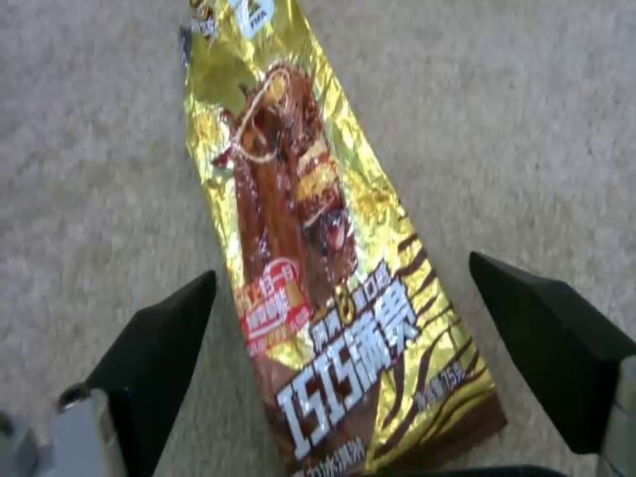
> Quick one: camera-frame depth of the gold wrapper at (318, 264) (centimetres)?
Approximately 11.9 cm.
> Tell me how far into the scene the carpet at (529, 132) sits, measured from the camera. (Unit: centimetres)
I'd say 15.6 cm.
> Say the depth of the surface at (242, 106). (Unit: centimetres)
The depth is 14.0 cm.
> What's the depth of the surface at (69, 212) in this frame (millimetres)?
Estimated at 136 mm.
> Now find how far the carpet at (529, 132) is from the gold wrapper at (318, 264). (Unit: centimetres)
The distance is about 11.7 cm.
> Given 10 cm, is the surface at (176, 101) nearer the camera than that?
Nope.
